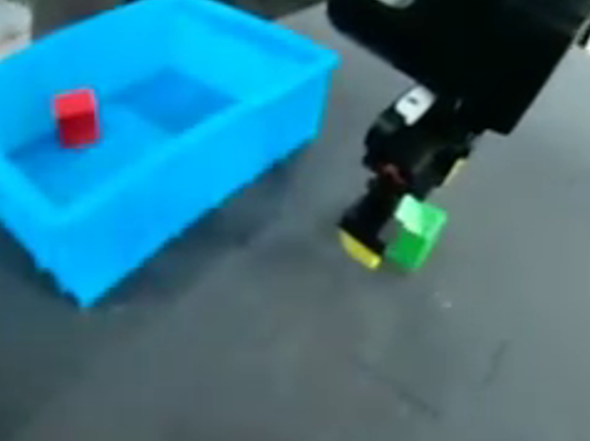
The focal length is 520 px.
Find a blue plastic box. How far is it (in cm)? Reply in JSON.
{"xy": [209, 92], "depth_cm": 39.8}
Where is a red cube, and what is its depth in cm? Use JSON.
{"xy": [78, 105], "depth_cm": 31.4}
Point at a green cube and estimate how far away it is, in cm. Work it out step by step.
Position in the image: (420, 219)
Edge pixels: (397, 263), (427, 203)
Span in pixels = √((427 − 397)² + (263 − 203)²) = 67 px
True span ≈ 4.1 cm
Depth = focal length × true span / span in pixels = 520 × 4.1 / 67 = 31.8 cm
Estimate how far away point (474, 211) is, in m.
0.372
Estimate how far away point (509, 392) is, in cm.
27.8
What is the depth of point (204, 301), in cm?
27.7
